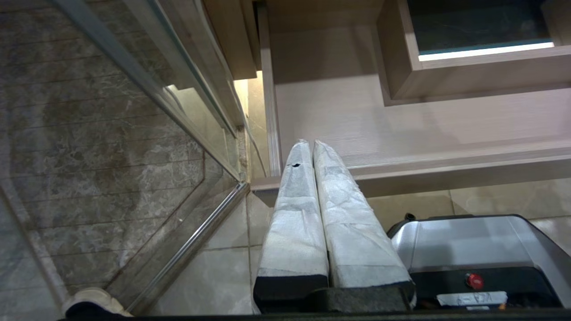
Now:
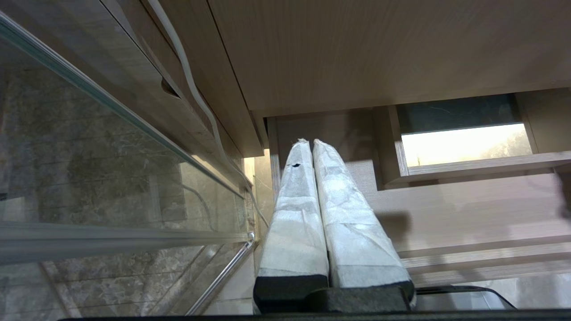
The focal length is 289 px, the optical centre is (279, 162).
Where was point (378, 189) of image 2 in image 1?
[385, 104]
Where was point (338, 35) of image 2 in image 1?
out of view
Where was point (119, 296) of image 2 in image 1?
[97, 244]
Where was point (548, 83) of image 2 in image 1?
out of view
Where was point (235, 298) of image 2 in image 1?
[224, 247]
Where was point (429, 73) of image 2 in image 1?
out of view
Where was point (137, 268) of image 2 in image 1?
[117, 214]
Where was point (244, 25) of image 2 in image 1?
out of view
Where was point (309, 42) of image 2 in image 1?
out of view
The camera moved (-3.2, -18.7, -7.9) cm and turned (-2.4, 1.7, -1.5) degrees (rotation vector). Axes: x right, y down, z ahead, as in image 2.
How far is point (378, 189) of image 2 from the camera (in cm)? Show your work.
In image 1: (385, 104)
Lens distortion: small
With the camera's turn undone = (385, 104) rotated by (2.4, -1.7, 1.5) degrees = (378, 95)
Shift in y = 95 - 189 = -94 px
Pixels from centre = 95 - 162 = -67 px
Depth = (focal length * move down - pixels from centre * move ahead) / shift = (289 * (-18.7) - (-67) * (-7.9)) / (-94) = (-5404.3 - 529.3) / (-94) = -5933.6 / (-94) = 63.1 cm
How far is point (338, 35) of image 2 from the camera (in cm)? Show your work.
In image 1: out of view, so can't triangulate
Depth ≈ 28.4 cm
